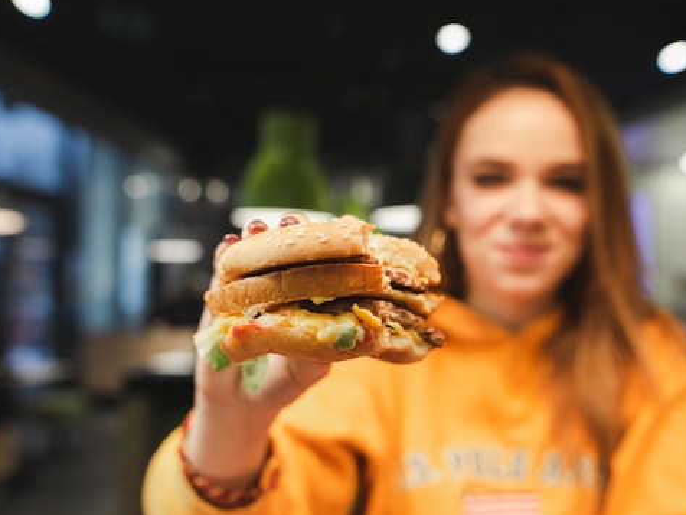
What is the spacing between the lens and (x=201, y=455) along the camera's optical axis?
1005 millimetres

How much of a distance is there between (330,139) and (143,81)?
3.11 metres

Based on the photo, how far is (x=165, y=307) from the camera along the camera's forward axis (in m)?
9.73

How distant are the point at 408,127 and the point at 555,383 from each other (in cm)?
470

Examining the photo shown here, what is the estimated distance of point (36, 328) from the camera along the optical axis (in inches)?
332

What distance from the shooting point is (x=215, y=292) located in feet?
2.62

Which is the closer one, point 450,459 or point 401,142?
point 450,459

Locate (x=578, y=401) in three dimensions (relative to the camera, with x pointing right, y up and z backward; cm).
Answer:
(48, -29, -138)

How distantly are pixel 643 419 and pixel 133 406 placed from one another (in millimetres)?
2131

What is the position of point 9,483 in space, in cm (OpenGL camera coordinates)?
(-293, -199, -588)

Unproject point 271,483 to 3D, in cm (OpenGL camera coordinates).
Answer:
(-11, -36, -107)

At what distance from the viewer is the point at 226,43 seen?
18.2ft

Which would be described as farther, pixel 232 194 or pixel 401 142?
pixel 232 194

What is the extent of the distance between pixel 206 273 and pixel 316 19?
3989mm

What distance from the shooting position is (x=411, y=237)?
129 centimetres

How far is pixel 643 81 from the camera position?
15.2ft

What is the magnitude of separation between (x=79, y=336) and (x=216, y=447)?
8.95 metres

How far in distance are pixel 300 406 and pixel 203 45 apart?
4787 millimetres

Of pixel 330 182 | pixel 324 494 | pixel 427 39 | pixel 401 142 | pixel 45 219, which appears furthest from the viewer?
pixel 330 182

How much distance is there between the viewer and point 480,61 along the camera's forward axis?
17.3 ft

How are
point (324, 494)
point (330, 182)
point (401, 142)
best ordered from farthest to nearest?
point (330, 182) > point (401, 142) > point (324, 494)

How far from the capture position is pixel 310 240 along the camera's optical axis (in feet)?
2.39
